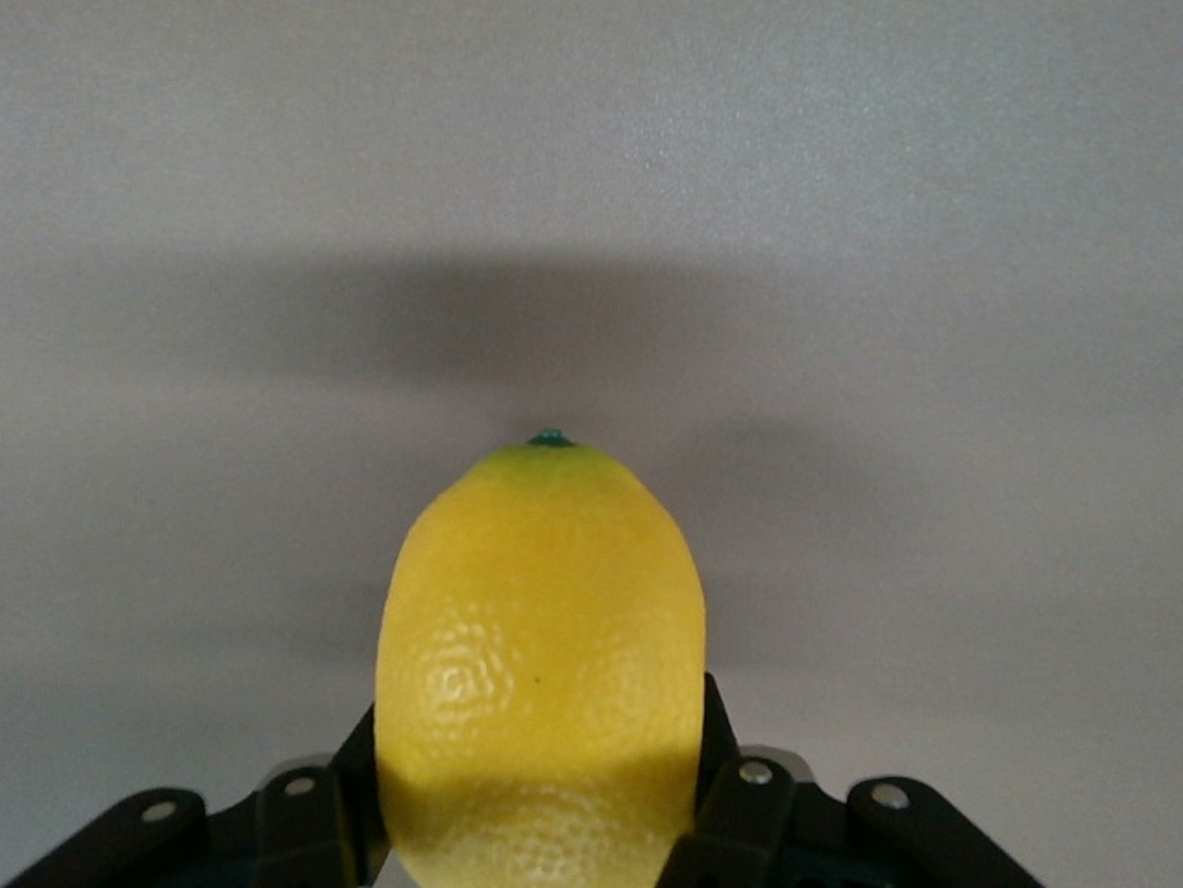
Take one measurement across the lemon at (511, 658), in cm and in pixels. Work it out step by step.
Actual size: about 5.6 cm
Endpoints: (378, 658), (703, 658)
Size in the image = 703 - 378 = 325 px
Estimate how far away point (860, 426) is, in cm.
17.5
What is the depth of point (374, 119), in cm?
16.2
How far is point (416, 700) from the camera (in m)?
0.115
